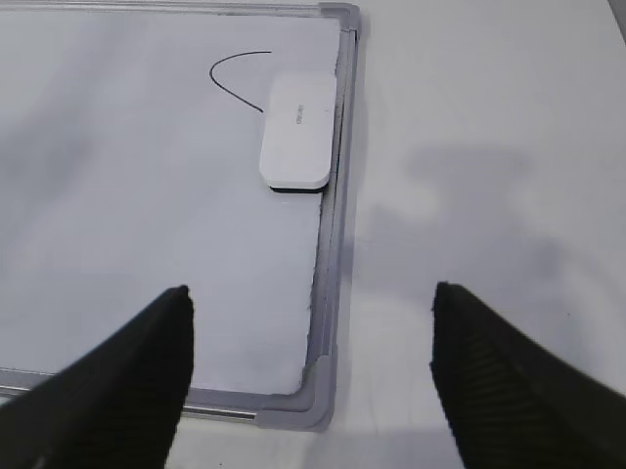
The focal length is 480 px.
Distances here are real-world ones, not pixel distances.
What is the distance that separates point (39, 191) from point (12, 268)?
7.7cm

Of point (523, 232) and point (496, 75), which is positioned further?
point (496, 75)

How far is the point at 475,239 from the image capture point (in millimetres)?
400

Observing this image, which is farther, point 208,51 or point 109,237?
point 208,51

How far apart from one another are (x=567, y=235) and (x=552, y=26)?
0.255 meters

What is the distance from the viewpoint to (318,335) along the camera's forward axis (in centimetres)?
36.0

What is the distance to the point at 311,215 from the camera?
16.34 inches

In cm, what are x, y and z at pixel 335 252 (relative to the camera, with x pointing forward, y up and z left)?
(39.9, -3.0, -1.6)

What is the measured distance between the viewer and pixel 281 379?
34.4 cm

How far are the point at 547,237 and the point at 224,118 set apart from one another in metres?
0.314

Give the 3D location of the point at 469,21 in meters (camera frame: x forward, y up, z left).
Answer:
(0.530, 0.215, -0.168)

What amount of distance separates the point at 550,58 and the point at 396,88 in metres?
0.162

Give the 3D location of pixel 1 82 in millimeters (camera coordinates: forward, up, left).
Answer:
(519, 144, 337)

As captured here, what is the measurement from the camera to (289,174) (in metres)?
0.406

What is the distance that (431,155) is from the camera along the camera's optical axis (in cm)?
44.5

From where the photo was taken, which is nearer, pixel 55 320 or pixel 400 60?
pixel 55 320

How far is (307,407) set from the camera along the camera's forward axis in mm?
329

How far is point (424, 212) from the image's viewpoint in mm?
415

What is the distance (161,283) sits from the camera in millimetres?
391

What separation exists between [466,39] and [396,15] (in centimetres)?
8.3

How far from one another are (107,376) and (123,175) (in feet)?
1.326
